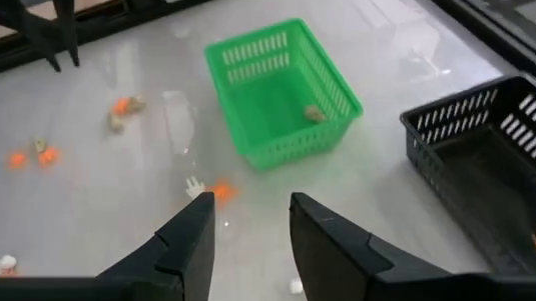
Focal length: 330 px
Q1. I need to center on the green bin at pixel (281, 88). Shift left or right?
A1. Right.

